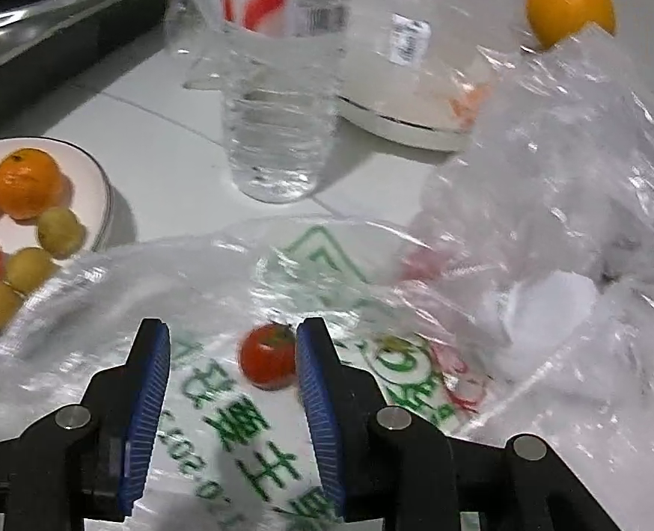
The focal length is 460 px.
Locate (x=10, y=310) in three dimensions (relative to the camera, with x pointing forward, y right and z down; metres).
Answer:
(0.182, -0.148, 0.026)

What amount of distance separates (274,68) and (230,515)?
20.8 cm

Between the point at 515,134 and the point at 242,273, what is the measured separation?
0.446 ft

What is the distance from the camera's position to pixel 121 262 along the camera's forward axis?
0.567 feet

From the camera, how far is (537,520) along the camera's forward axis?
0.199 ft

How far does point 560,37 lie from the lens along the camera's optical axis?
0.357 metres

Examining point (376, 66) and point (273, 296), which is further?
point (376, 66)

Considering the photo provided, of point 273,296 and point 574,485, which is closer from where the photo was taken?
point 574,485

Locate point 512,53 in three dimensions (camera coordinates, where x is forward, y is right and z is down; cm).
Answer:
(28.0, 13.7, -14.0)

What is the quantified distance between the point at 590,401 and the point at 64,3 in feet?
1.535

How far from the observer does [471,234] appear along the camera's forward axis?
0.205m

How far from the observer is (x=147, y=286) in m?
0.186

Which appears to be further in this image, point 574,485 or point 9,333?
point 9,333

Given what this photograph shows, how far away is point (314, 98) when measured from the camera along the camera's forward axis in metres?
0.237

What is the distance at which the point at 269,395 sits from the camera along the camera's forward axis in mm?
199

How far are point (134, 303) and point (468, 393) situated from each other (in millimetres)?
151

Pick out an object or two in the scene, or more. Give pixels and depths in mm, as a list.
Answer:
- bagged tomato [266, 357]: 186 mm
- bag [261, 469]: 175 mm
- lone orange [572, 9]: 334 mm

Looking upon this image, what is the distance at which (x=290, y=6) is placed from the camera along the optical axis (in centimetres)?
19.0
